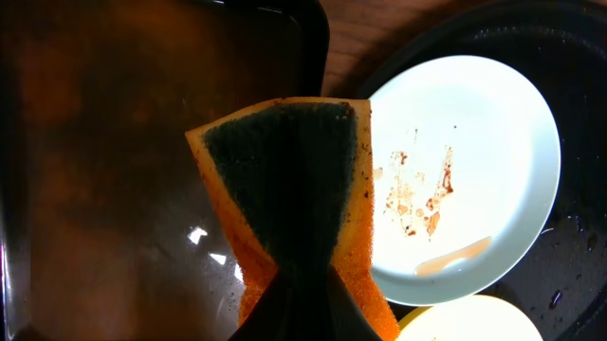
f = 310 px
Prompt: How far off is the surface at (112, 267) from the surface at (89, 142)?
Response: Estimated: 8.6 centimeters.

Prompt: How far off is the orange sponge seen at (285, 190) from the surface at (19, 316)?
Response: Estimated: 23.6 centimeters.

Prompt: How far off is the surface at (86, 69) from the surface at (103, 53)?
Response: Estimated: 1.4 centimeters.

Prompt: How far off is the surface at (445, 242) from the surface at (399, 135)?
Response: Estimated: 10.0 centimeters.

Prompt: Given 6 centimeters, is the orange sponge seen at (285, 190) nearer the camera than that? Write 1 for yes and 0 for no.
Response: 0

